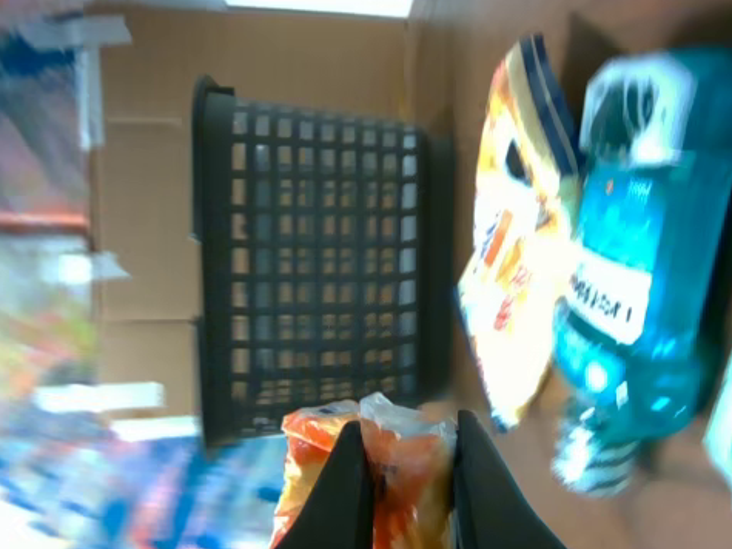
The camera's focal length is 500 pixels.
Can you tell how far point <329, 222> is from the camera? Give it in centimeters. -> Approximately 54.3 cm
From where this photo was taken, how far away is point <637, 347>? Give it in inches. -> Approximately 6.6 in
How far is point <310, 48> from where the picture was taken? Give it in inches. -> Approximately 37.9 in
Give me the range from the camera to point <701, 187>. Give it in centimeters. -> Approximately 14.9 cm
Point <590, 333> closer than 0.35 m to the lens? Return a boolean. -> True
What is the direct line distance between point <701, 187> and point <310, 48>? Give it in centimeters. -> Approximately 93.4 cm
